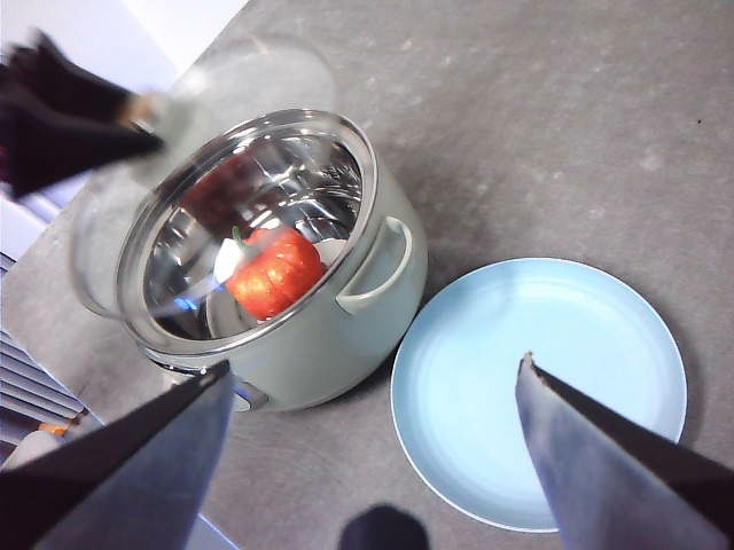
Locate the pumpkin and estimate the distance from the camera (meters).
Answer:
(273,274), 0.412 meters

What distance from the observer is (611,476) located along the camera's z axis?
0.294ft

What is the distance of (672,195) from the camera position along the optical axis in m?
0.42

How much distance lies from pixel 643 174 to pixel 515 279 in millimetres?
146

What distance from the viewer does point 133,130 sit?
0.35m

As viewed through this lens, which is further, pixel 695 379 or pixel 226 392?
pixel 695 379

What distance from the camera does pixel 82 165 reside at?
0.33m

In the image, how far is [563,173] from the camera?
0.47 meters

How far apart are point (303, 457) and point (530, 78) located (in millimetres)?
446

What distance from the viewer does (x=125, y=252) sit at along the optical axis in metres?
0.44

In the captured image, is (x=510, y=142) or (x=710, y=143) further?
(x=510, y=142)

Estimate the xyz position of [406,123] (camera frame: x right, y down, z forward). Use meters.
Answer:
(0.035, -0.175, 0.601)

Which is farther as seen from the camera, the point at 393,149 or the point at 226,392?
the point at 393,149

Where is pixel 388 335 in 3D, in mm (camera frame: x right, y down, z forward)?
(9, 48, 403)

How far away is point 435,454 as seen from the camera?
1.246 feet

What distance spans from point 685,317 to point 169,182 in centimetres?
43.0

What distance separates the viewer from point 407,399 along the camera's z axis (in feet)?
1.33

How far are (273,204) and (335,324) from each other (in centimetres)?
19.3
